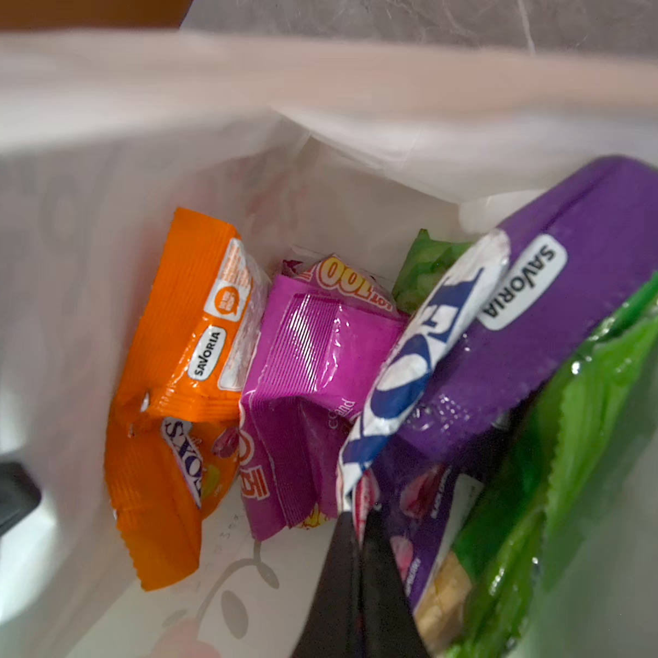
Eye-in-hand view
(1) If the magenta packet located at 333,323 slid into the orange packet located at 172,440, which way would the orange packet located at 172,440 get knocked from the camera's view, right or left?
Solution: left
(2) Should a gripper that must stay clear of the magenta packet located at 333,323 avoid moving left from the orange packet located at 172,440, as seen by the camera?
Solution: no
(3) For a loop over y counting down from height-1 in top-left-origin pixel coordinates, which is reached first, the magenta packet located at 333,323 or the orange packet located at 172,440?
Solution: the orange packet
